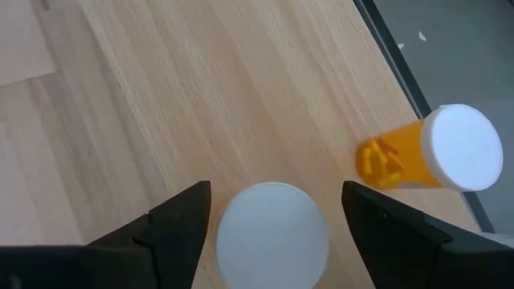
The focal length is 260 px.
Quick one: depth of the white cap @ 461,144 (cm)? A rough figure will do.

It's 12 cm away.

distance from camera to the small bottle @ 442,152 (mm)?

That's 121 mm.

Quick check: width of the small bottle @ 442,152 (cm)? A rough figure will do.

The small bottle @ 442,152: about 4 cm.

